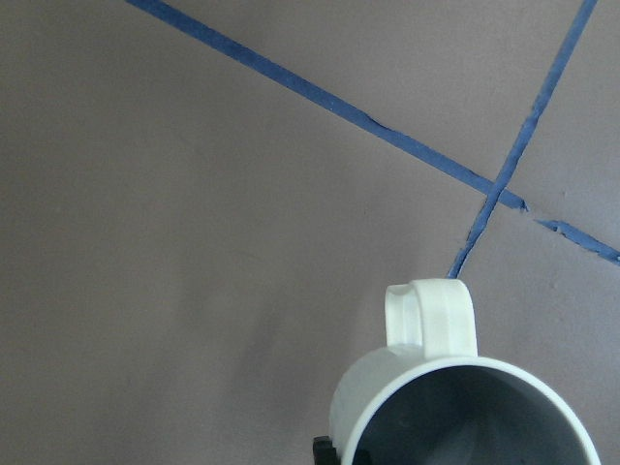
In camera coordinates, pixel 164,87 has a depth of 0.278 meters.
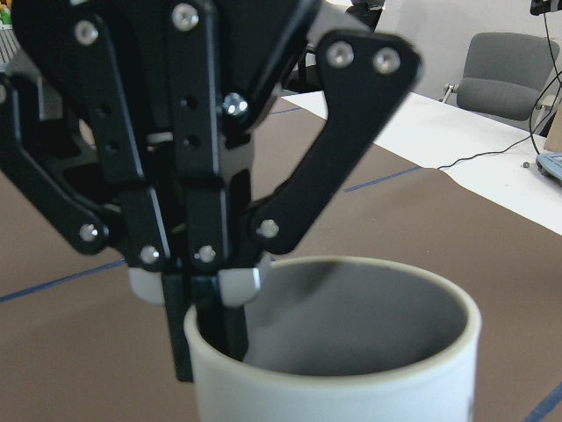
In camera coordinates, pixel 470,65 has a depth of 2.267 meters.
